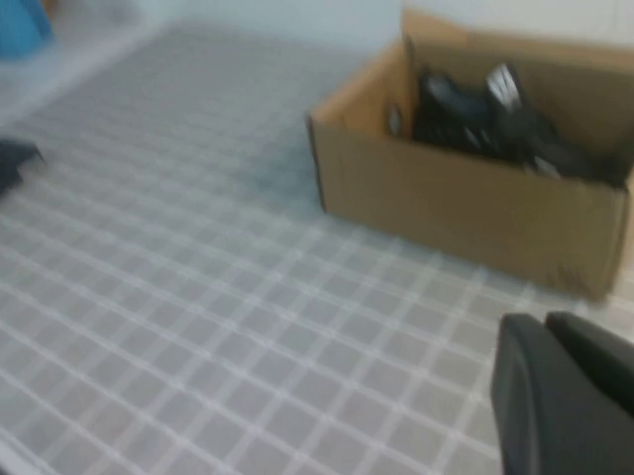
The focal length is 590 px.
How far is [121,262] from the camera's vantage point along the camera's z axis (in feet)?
2.236

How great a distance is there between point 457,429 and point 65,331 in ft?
1.296

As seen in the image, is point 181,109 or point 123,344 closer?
point 123,344

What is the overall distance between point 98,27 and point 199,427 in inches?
40.00

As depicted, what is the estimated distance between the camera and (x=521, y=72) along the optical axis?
0.685 m

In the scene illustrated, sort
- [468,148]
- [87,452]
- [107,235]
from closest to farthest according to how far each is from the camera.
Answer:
[87,452]
[468,148]
[107,235]

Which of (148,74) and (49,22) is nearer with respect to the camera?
(148,74)

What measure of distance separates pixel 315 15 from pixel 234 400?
0.769m

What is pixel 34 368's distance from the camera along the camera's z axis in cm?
58.0

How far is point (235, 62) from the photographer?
1.026m

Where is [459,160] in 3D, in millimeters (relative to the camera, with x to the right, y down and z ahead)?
(140, -78, 553)

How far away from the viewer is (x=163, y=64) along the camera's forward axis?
3.475 feet

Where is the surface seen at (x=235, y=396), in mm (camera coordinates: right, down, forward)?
(-64, 134, 525)

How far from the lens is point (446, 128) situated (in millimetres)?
682

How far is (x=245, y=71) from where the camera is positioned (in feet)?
3.272

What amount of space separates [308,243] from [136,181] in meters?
0.281

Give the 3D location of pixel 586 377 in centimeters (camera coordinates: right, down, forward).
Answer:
(3.6, 1.7, 7.8)

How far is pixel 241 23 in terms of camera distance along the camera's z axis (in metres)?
1.164

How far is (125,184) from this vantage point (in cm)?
79.9

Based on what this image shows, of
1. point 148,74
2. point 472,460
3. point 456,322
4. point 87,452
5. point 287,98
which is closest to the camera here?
point 472,460

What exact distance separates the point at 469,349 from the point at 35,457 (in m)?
0.382

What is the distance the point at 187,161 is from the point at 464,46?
38.6 cm

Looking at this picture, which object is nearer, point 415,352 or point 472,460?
point 472,460
